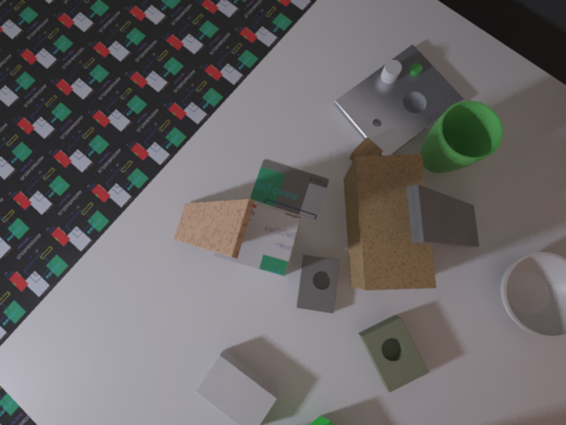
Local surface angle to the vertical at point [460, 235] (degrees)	43 degrees
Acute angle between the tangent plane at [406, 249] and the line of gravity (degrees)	90 degrees
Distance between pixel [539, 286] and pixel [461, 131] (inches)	8 inches
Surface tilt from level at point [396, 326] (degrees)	0 degrees
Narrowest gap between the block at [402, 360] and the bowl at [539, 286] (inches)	4 inches
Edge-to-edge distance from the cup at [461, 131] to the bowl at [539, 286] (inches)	4 inches
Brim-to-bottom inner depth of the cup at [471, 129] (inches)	3 inches
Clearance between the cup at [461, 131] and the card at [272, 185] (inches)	4 inches
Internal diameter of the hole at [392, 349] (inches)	1 inch
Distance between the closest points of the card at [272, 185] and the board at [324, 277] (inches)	2 inches
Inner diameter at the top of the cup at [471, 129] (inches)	2 inches
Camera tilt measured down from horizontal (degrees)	80 degrees
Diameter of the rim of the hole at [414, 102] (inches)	1 inch
